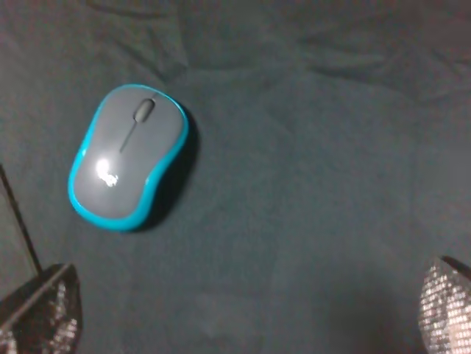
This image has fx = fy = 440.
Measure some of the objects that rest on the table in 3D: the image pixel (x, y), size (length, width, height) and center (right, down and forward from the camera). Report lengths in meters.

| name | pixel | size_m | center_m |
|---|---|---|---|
| gray blue computer mouse | [136, 133] | [0.097, 0.059, 0.043] | [-0.071, -0.014, 0.301] |

